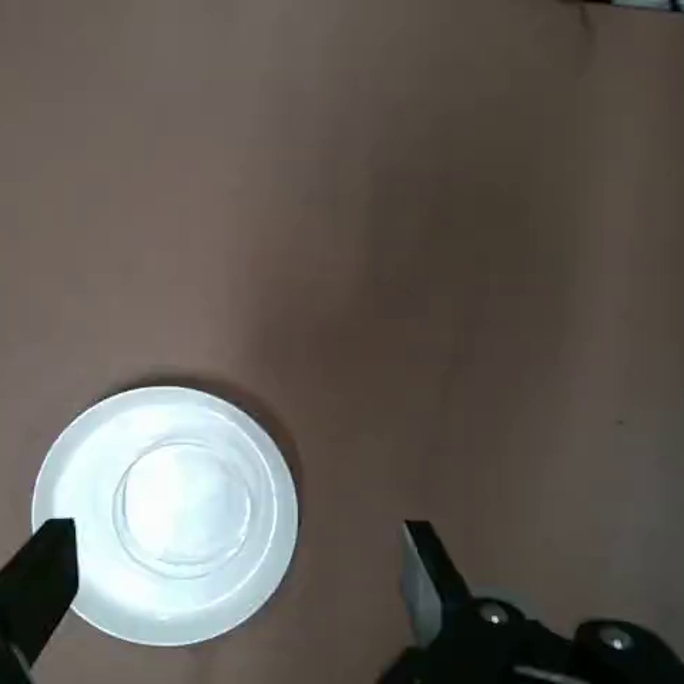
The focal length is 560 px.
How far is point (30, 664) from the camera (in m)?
0.115
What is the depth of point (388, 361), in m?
0.399
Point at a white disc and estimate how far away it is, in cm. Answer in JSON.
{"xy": [175, 488], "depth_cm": 39.2}
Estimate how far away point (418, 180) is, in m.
0.393
